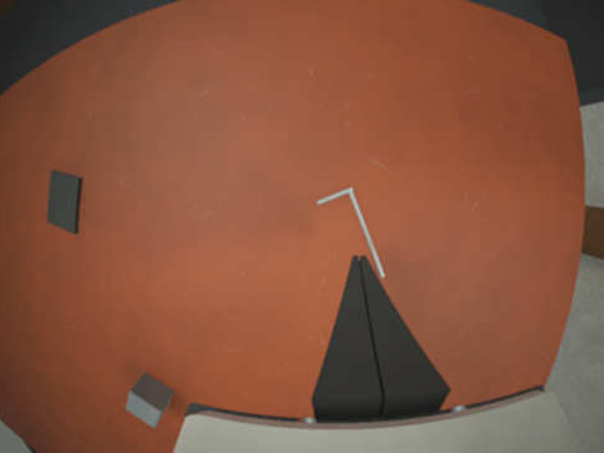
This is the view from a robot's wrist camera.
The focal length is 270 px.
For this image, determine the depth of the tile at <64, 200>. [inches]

6.9 inches

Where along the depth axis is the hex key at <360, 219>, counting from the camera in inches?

6.6 inches

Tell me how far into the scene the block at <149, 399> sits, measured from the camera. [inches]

6.8 inches

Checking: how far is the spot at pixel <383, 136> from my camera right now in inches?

6.4 inches

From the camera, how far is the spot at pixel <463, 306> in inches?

6.9 inches

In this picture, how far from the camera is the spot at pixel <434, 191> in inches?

6.5 inches

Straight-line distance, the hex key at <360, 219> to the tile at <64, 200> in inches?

9.6 inches

